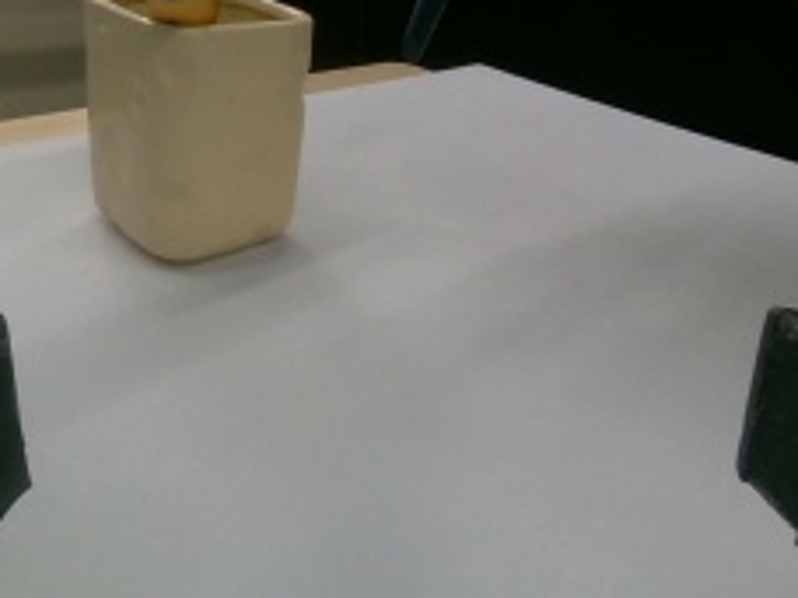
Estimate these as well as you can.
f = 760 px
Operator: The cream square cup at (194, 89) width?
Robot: 9.7 cm
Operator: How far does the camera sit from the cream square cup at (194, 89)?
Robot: 30.5 cm
